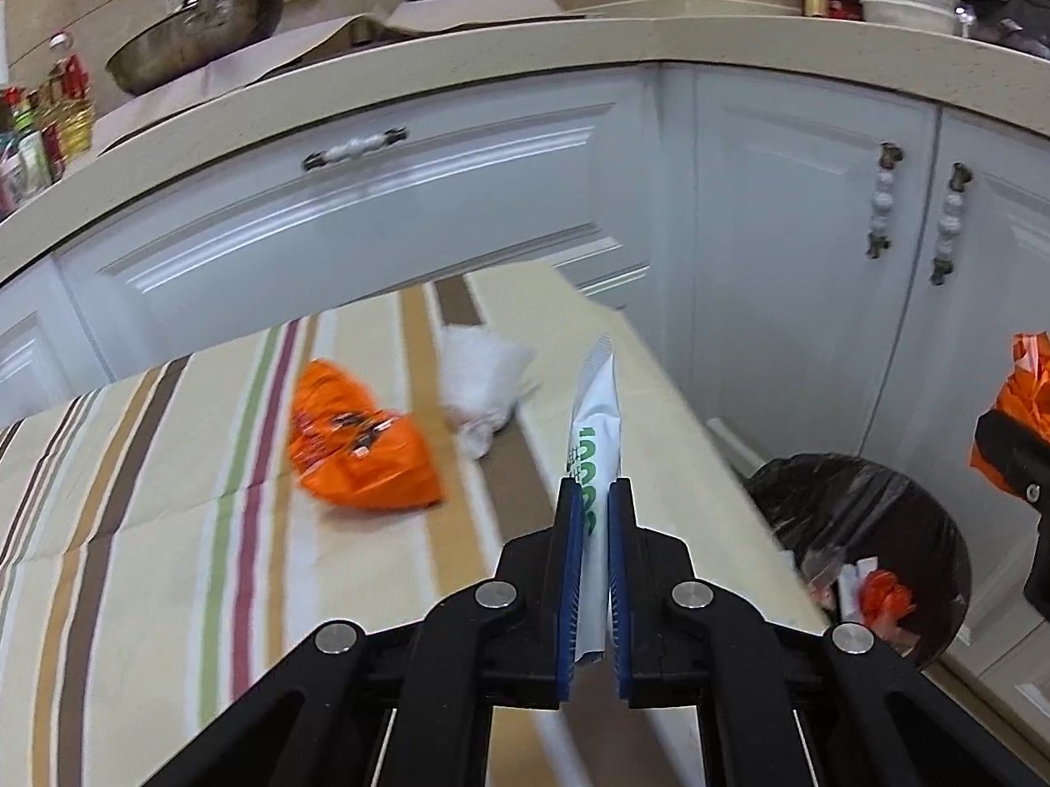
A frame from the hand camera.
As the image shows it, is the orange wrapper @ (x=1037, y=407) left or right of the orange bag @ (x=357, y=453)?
Right.
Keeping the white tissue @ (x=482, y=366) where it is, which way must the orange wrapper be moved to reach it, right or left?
Left.
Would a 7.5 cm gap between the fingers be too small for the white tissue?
Nope.
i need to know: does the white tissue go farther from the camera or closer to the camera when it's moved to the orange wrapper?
Closer.
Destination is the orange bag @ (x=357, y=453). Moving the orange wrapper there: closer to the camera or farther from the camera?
Farther.
